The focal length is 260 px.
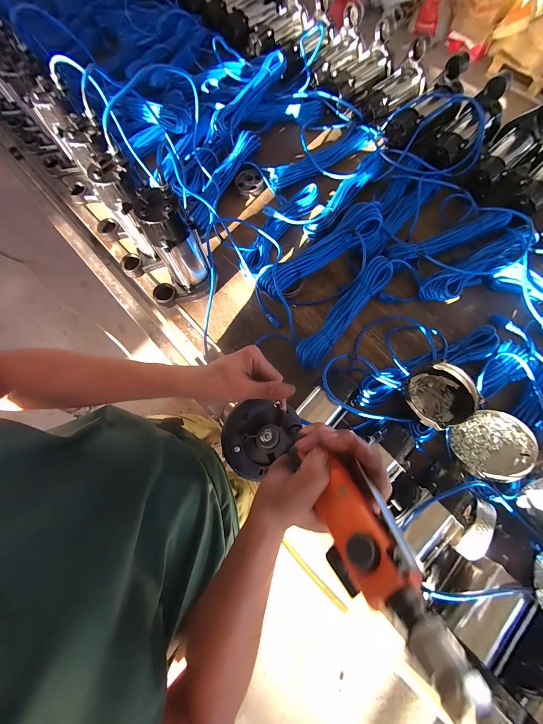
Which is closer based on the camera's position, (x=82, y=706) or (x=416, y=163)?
(x=82, y=706)

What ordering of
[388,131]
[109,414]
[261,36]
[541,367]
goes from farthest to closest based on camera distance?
1. [261,36]
2. [388,131]
3. [541,367]
4. [109,414]

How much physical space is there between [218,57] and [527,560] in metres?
1.683

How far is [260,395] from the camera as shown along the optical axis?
322 millimetres

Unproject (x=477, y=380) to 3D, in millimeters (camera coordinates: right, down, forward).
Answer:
(449, 40, 575)

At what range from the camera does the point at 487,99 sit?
0.772 m

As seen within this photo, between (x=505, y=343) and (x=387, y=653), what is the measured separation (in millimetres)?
1457

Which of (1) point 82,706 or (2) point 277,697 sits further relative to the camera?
(2) point 277,697

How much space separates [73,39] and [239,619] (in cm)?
168.9

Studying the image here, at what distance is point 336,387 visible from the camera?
1.858ft

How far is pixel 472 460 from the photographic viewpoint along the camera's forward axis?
1.785 feet

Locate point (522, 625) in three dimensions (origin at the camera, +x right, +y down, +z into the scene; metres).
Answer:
(0.408, 0.429, 0.429)

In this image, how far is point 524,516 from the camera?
49.3cm

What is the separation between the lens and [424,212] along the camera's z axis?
2.635 ft

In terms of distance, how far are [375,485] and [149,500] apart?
251 millimetres

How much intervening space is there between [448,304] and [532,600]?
2.006 feet

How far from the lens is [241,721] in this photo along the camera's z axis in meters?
1.140

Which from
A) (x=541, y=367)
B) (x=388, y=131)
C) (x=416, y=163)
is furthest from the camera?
(x=388, y=131)

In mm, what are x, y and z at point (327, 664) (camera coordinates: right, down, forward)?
(253, 1376, 1201)

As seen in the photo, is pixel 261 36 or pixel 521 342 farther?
pixel 261 36

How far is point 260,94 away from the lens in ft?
2.953

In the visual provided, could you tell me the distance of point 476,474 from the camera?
1.748ft

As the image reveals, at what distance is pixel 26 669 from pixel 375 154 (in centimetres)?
112.3
